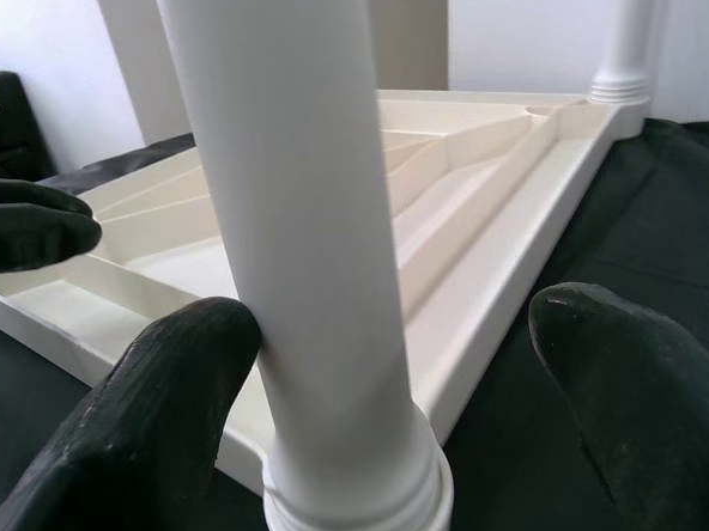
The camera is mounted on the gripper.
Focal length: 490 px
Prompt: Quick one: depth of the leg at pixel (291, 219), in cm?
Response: 8.2cm

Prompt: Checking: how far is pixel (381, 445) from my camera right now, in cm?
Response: 9.7cm

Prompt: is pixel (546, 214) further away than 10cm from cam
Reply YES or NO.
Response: YES

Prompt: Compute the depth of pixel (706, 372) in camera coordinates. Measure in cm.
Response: 6.4cm

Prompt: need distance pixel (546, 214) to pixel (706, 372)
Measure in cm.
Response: 20.5cm

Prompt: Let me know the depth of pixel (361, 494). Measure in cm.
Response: 9.6cm

